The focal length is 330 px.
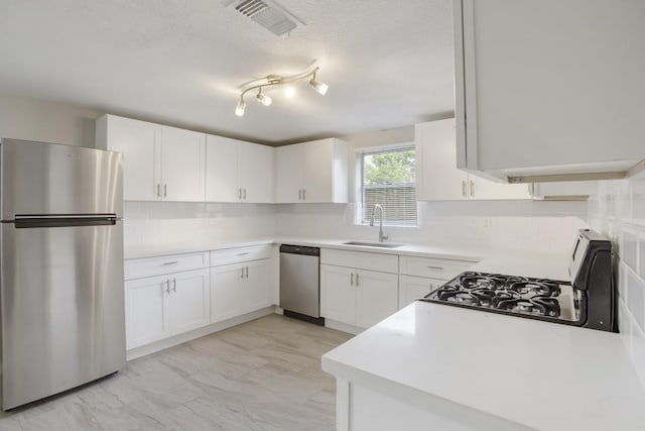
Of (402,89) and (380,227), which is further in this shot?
(380,227)

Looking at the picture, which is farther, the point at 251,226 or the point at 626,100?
the point at 251,226

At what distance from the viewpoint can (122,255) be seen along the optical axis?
266cm

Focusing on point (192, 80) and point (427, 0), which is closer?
point (427, 0)

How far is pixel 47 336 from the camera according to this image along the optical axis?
7.45 ft

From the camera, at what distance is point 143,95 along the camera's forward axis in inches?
107

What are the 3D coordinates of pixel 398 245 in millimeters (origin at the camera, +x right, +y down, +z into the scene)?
(805, 320, 3488)

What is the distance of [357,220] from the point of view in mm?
4180

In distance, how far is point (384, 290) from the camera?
322 centimetres

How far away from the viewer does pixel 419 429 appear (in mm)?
707

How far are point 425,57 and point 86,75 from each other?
7.62 ft

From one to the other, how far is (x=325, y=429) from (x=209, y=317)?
1.88 meters

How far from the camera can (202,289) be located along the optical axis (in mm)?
3361

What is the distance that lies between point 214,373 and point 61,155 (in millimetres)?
1973

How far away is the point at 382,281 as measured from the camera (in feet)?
10.6

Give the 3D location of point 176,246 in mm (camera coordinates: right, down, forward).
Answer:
(-1492, 320, 3379)

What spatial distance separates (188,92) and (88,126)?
1.26m

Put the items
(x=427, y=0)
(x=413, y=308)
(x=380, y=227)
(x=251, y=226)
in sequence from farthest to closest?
(x=251, y=226)
(x=380, y=227)
(x=427, y=0)
(x=413, y=308)

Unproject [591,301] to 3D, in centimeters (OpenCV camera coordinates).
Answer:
(82, 26, 100)

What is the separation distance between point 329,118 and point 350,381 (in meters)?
3.02

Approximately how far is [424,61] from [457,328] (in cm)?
175

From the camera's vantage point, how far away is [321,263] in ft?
12.1

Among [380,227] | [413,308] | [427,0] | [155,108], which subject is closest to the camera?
[413,308]
